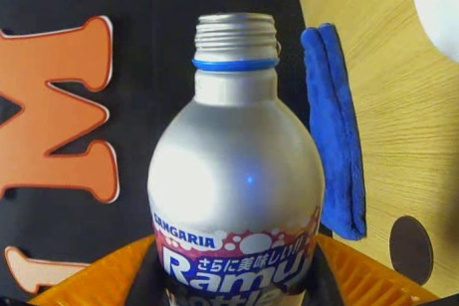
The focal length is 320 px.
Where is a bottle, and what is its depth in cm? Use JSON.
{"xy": [233, 172], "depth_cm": 8.3}
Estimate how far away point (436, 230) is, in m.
0.200
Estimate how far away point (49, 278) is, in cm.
43.4
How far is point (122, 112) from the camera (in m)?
0.509
